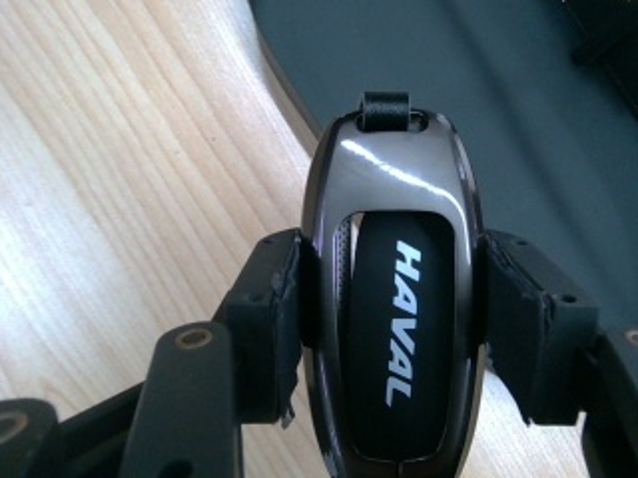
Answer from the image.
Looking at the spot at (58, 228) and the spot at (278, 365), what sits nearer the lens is the spot at (278, 365).
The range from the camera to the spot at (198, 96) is 21.5 cm.
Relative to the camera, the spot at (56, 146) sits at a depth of 21.4 cm.
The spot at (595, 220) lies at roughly 21.0 cm from the camera.
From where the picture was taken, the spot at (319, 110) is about 21.4 cm away.
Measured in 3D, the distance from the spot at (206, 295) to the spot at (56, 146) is 10.0 cm.
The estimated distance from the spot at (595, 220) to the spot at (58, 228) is 26.1 cm.
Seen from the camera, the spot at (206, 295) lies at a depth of 20.8 cm.
